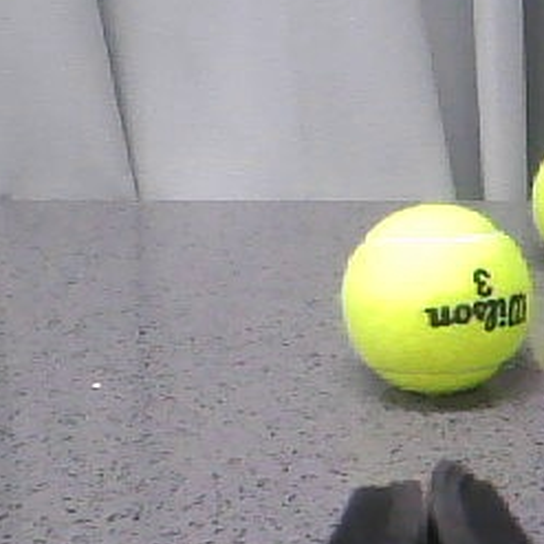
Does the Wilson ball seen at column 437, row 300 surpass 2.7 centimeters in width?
Yes

